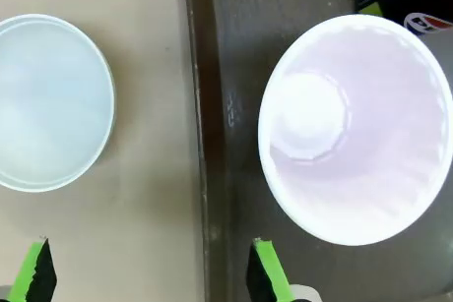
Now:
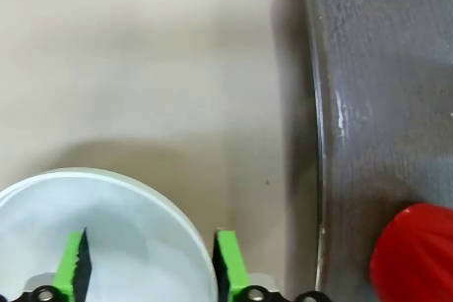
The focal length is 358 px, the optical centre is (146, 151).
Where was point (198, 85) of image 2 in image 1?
out of view
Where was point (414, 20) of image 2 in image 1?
out of view
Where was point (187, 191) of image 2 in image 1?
[110, 53]
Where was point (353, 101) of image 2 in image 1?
out of view
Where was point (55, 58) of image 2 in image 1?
out of view
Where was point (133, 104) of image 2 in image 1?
out of view
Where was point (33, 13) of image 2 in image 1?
out of view
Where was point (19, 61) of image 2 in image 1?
out of view
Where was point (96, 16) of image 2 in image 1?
out of view
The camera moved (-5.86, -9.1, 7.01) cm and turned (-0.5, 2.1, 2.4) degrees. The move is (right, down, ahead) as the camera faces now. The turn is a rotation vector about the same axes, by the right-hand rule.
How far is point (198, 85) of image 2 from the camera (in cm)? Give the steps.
Same point in image 1: out of view, so can't triangulate
Estimated depth ~ 16.8 cm
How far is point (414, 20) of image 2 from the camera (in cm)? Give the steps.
Same point in image 1: out of view, so can't triangulate
Estimated depth ~ 14.7 cm
